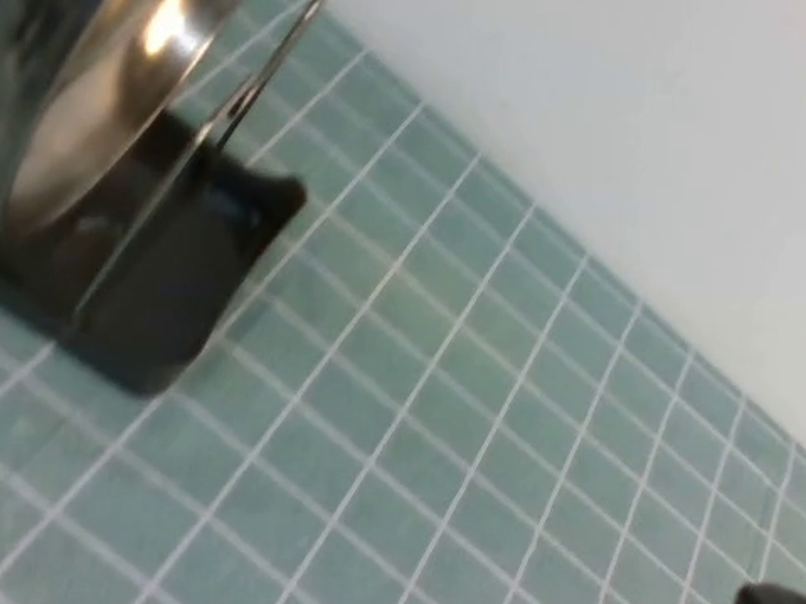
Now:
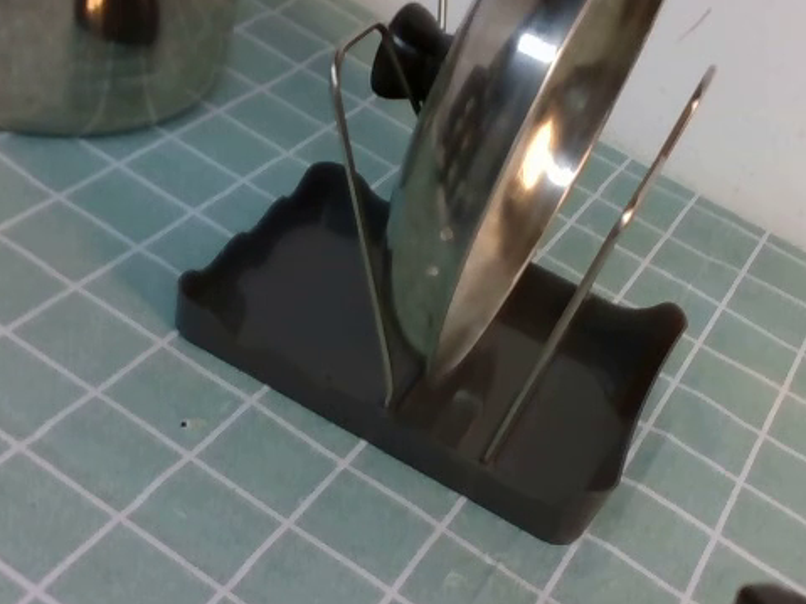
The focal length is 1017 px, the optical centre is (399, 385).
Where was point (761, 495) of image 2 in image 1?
[346, 365]
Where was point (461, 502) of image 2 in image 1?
[47, 349]
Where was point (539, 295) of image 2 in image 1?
[176, 139]
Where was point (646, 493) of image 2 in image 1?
[241, 355]
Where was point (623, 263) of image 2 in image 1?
[274, 114]
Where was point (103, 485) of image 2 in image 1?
out of view
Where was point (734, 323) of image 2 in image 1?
[367, 195]
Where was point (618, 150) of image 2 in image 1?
out of view
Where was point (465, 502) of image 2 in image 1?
[51, 350]
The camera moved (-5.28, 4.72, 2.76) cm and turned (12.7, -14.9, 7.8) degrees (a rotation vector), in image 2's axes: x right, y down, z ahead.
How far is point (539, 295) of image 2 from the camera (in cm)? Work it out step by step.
In image 1: (176, 139)
Lens distortion: small
With the camera's turn undone = (176, 139) rotated by (-12.7, 14.9, -7.8) degrees = (432, 386)
Disparity in x = 432 - 539 = -107 px
Pixels from centre = 432 - 399 = 33 px
Depth = (focal length * move right - pixels from centre * move ahead) / disparity = (1017 * (-5.28) - 33 * 2.76) / (-107) = (-5369.76 - 91.08) / (-107) = -5460.84 / (-107) = 51.0 cm
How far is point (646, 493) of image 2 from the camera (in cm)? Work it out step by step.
In image 1: (241, 355)
Lens distortion: small
With the camera's turn undone = (241, 355) rotated by (-12.7, 14.9, -7.8) degrees = (520, 587)
Disparity in x = 520 - 646 = -126 px
Pixels from centre = 520 - 399 = 121 px
Depth = (focal length * move right - pixels from centre * move ahead) / disparity = (1017 * (-5.28) - 121 * 2.76) / (-126) = (-5369.76 - 333.96) / (-126) = -5703.72 / (-126) = 45.3 cm
